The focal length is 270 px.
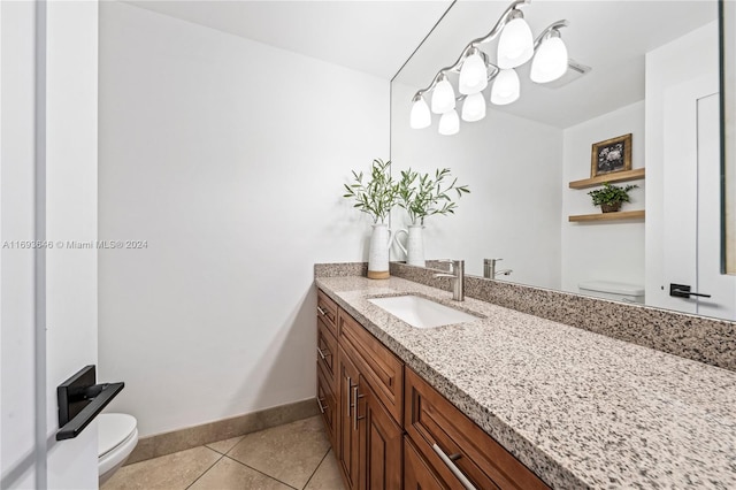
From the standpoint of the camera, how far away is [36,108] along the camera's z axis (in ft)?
1.25

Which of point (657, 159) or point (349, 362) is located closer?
point (657, 159)

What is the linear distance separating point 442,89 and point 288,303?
157cm

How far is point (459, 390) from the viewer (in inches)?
19.1

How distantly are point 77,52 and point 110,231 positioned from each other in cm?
122

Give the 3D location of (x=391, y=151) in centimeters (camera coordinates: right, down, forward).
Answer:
(18, -70, 200)

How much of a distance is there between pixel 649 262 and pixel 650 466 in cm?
59

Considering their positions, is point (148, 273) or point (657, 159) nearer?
point (657, 159)

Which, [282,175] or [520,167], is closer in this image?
[520,167]

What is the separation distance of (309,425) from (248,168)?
1.62 metres

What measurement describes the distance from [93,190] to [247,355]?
138cm

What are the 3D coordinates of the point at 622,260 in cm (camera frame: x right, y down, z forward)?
(72, 4, 76)

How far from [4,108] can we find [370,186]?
5.41 ft

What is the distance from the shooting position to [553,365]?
58 centimetres

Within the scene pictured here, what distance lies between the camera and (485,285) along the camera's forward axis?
47.4 inches

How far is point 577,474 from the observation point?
0.30 metres

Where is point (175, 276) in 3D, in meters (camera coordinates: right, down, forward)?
(-1.06, 0.17, 1.47)

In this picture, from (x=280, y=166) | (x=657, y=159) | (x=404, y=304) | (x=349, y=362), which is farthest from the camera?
(x=280, y=166)

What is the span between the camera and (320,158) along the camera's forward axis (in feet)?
5.90

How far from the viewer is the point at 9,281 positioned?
1.11ft

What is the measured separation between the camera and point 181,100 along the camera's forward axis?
1.47 meters

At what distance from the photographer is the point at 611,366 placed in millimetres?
580

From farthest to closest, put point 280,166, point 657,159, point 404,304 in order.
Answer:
point 280,166 → point 404,304 → point 657,159
